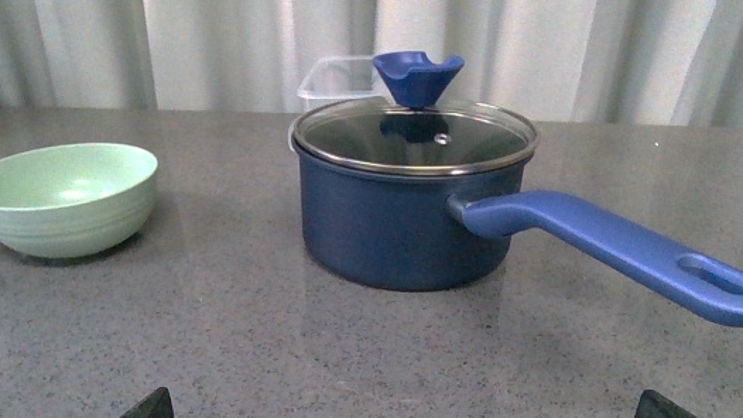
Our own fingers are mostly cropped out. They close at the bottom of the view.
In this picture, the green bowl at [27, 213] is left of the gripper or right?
I'm going with left.
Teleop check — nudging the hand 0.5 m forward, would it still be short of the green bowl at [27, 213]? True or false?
False.
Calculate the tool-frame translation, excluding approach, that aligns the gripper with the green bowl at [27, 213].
Go 0.219 m left and 0.078 m down.
